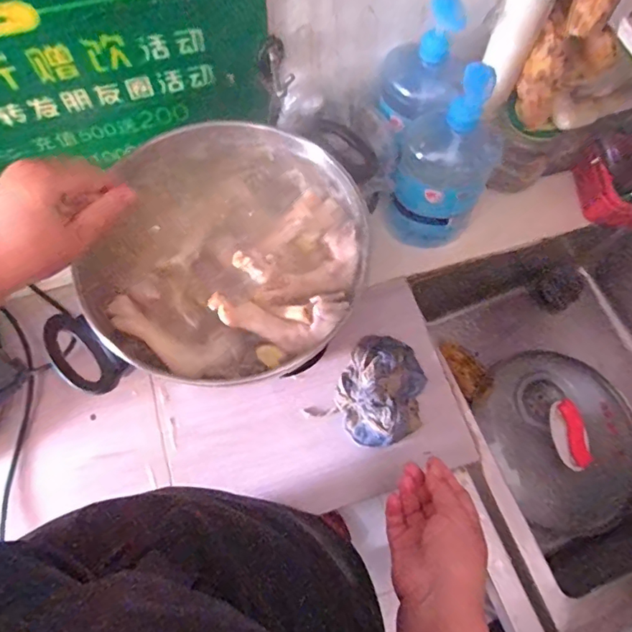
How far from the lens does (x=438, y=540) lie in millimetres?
404

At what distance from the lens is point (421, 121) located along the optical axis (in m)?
0.61

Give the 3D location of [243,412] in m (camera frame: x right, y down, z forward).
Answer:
(-0.096, 0.129, 0.659)

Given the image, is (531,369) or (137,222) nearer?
(137,222)

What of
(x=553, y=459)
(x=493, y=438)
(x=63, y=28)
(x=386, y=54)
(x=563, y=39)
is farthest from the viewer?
(x=493, y=438)

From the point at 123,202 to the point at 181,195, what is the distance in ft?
0.65

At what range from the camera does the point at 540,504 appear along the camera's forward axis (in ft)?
2.96

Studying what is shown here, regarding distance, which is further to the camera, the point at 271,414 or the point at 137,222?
the point at 271,414

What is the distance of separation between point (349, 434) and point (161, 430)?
0.25m

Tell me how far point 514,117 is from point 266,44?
34.5cm

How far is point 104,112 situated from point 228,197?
0.612 ft

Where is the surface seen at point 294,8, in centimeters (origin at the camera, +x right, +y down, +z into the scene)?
(-2.4, -34.7, 55.6)

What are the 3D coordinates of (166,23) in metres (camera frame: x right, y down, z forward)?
(-0.160, -0.314, 0.529)

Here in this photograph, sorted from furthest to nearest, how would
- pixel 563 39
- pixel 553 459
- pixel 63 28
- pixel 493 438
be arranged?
1. pixel 493 438
2. pixel 553 459
3. pixel 563 39
4. pixel 63 28

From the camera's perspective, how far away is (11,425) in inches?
25.25

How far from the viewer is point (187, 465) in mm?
640

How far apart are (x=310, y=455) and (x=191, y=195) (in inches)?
14.11

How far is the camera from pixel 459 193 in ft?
2.06

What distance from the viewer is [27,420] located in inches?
25.59

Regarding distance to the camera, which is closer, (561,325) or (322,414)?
(322,414)

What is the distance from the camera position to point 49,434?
0.65 meters

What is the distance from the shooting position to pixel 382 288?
0.72 metres

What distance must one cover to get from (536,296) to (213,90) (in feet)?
2.33
